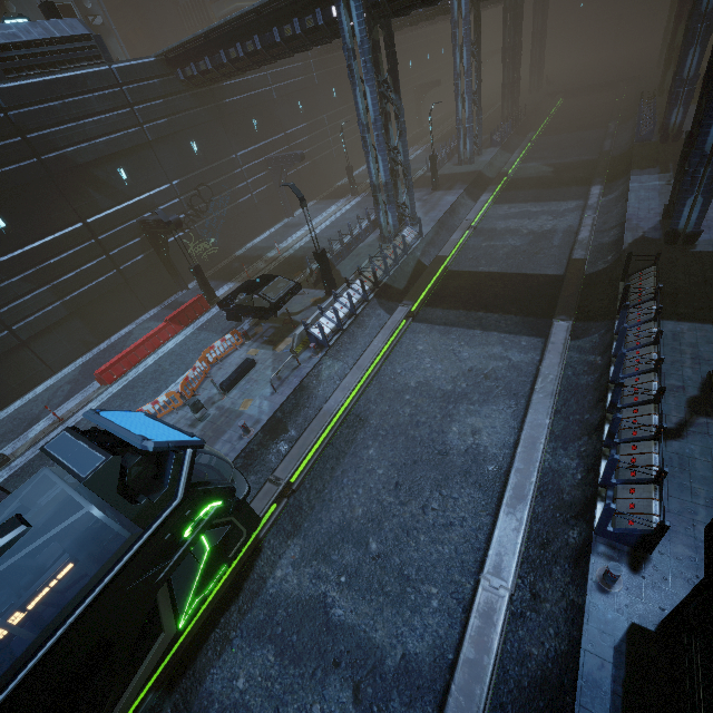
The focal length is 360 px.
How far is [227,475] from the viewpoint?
30.1ft

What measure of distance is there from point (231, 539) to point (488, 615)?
20.4 feet

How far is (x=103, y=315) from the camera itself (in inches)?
829

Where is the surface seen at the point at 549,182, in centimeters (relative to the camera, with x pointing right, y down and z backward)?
(1444, -1303, -2664)

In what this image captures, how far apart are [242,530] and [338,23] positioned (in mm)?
20975

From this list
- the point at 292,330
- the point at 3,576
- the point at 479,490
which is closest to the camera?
the point at 3,576

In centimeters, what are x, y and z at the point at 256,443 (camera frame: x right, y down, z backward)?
(-351, 308, -1256)

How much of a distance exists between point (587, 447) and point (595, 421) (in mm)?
894

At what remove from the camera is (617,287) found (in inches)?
557

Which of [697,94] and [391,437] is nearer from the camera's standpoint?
[391,437]

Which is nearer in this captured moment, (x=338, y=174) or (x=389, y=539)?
(x=389, y=539)

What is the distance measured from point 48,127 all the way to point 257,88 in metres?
15.2

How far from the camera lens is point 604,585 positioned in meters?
7.12

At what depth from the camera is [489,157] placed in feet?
102

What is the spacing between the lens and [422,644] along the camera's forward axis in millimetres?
7969

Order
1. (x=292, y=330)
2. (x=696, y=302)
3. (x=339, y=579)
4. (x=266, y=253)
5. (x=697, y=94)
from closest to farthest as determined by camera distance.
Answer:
(x=339, y=579) → (x=696, y=302) → (x=292, y=330) → (x=266, y=253) → (x=697, y=94)

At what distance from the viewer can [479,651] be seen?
711cm

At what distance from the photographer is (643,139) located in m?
25.2

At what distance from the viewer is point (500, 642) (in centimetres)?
753

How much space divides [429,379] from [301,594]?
837 cm

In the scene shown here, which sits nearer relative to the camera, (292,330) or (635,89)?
(292,330)

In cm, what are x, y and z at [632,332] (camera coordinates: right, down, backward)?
(889, -77, -1149)

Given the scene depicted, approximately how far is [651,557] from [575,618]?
2027 mm
